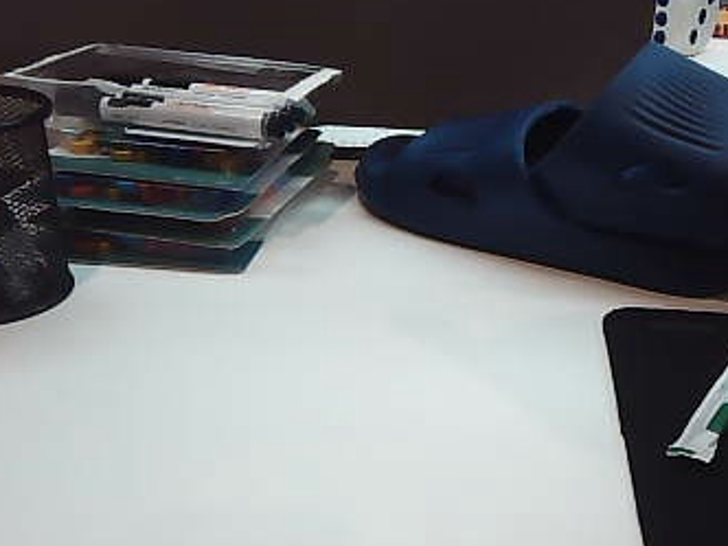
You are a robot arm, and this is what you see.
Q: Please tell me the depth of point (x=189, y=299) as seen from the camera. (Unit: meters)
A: Point (x=189, y=299) sits about 0.542m away.
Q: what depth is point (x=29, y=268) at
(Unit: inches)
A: 20.7in or so.
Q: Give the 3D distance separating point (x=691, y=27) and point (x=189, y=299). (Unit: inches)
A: Best guess: 30.0in.
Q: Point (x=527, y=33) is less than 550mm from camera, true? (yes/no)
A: no
